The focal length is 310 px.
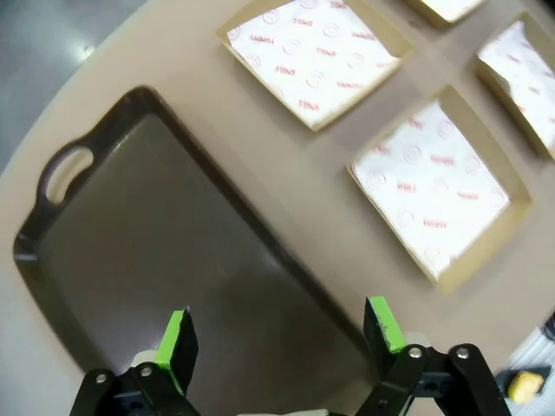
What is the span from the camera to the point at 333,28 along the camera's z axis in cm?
27.6

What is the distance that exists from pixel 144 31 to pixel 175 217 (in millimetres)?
227

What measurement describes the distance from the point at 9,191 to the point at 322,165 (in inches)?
16.63

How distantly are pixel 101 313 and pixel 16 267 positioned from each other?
0.463 ft

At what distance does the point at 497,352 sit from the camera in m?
0.255

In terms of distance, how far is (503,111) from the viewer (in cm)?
25.7

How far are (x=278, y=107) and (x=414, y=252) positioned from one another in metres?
0.185

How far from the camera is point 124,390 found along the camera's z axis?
8.6cm

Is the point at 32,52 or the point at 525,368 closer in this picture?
the point at 525,368

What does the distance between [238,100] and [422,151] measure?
0.596 ft

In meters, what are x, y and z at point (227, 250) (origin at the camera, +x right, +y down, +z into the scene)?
(-0.045, 0.035, 0.284)

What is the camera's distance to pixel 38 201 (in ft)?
0.965

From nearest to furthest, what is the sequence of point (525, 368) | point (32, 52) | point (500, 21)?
point (500, 21) < point (525, 368) < point (32, 52)

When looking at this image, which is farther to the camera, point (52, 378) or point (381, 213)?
point (52, 378)

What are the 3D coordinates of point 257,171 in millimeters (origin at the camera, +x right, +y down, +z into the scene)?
(-17, -37, 285)

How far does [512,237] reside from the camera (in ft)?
0.839

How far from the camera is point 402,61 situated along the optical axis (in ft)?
0.857

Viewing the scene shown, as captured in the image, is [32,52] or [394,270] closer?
[394,270]

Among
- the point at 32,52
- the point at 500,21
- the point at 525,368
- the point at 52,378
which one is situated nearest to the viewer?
the point at 500,21

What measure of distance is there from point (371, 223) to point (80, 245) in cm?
31.2

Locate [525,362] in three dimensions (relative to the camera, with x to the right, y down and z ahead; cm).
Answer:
(43.7, 26.5, 37.7)

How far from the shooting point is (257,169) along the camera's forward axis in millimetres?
285

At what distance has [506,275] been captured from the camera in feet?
0.840
